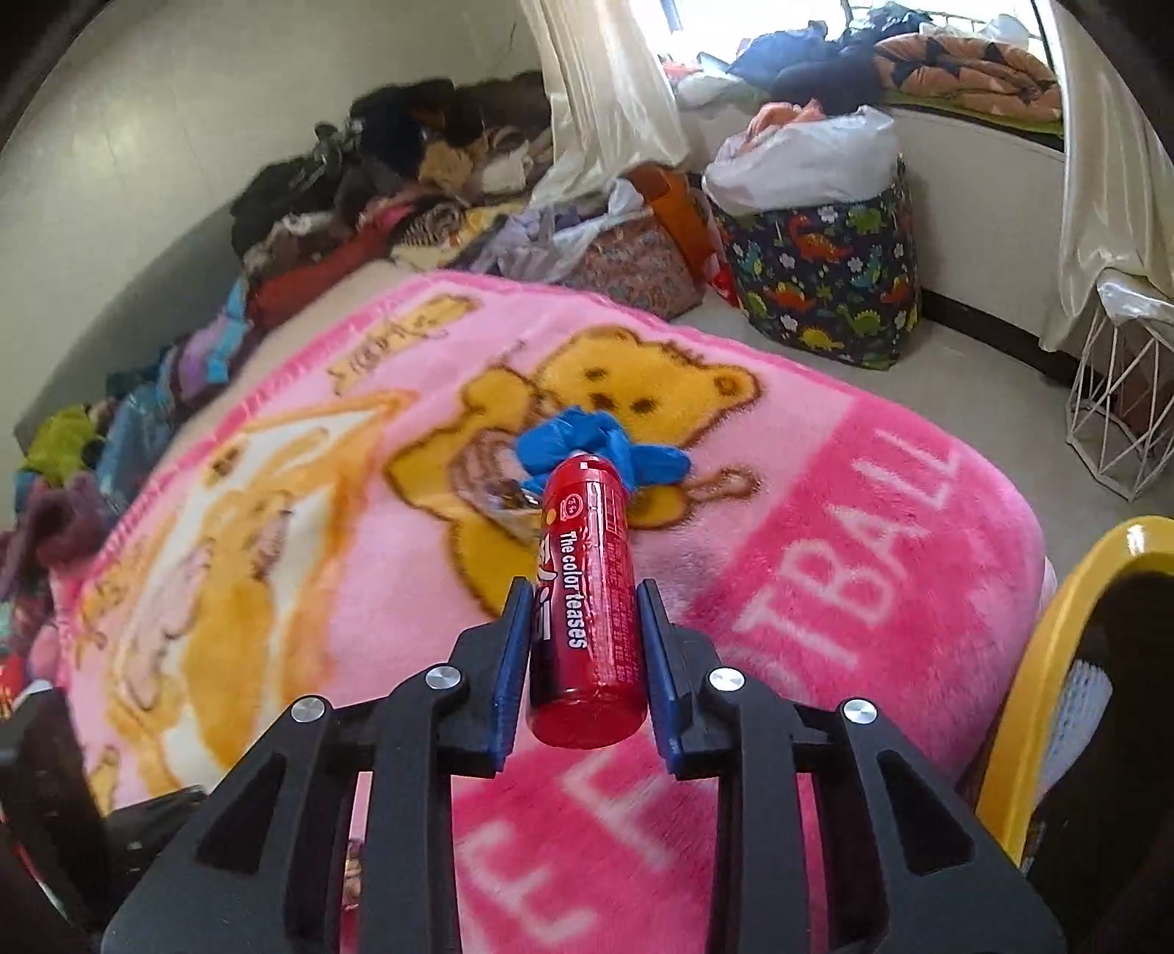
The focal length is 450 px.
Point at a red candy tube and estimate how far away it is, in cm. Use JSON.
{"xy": [588, 697], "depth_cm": 8.9}
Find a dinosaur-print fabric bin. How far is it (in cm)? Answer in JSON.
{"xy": [825, 279], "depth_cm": 82.3}
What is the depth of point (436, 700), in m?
0.070
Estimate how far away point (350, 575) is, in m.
0.229
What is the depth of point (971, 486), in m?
0.166
